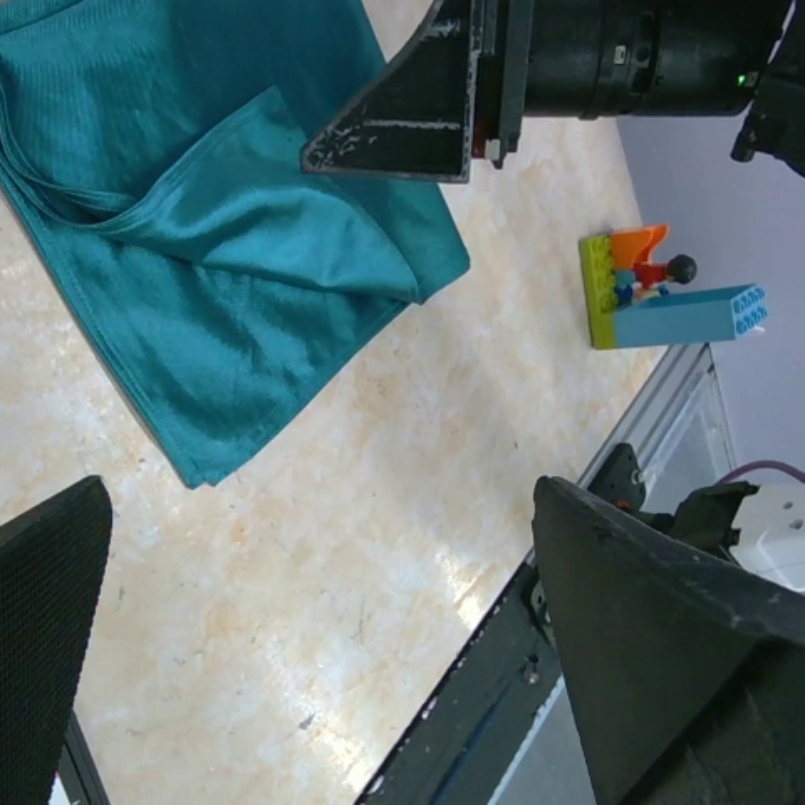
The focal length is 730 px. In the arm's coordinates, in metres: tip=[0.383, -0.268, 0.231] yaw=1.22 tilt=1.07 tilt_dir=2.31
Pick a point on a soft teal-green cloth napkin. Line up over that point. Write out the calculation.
Soft teal-green cloth napkin: pixel (233, 264)
Going straight down, the gripper lands at: (2, 455)
Gap right in the image ~ 0.108 m
Gap up in the image ~ 0.095 m
Image right, in the arm's axes = (cos(yaw), sin(yaw)) = (cos(1.22), sin(1.22)) = (0.344, 0.939)
Image up, in the arm's axes = (-sin(yaw), cos(yaw)) = (-0.939, 0.344)
Move = gap right * image right + gap up * image up = 0.108 * (0.344, 0.939) + 0.095 * (-0.939, 0.344) = (-0.052, 0.134) m
New position = tip + move = (0.383, -0.268) + (-0.052, 0.134) = (0.331, -0.134) m
Distance to move = sqrt((-0.052)**2 + 0.134**2) = 0.144 m
Lined up before moving (within 0.02 m)? 0.144 >= 0.02, so no
